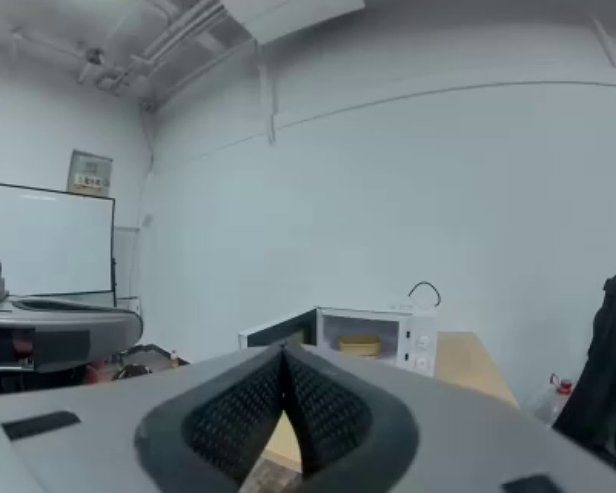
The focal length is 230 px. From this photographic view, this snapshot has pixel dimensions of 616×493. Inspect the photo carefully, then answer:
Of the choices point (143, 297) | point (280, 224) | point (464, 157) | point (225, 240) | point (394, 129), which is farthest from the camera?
point (143, 297)

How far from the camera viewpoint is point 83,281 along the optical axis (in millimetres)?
1443

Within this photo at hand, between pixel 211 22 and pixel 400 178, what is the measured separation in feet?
6.05

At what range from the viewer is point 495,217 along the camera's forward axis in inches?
40.16

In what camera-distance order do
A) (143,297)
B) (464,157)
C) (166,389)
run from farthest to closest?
(143,297)
(464,157)
(166,389)

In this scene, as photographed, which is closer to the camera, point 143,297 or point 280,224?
point 280,224

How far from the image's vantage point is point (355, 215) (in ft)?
4.30

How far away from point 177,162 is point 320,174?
58.11 inches

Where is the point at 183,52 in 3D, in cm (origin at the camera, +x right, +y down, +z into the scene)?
(-112.2, -176.6, 152.9)

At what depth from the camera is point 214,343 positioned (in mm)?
1768

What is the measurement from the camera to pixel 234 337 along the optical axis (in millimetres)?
1676

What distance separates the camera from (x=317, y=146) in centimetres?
138.4

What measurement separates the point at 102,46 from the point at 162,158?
48.99 inches

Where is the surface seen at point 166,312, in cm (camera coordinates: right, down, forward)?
(-136.8, 67.3, 201.5)

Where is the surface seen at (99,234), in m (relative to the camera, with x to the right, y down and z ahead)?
(-1.778, -0.070, 1.545)

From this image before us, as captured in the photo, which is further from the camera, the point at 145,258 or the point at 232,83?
the point at 145,258

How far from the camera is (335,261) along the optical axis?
1.36 m

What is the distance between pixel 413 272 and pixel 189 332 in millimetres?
1866

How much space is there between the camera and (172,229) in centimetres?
194.2

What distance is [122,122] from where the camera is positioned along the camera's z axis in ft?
5.88

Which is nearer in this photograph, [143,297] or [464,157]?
[464,157]

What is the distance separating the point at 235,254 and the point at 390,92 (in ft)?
4.91

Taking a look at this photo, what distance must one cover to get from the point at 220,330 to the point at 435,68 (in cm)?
236.4
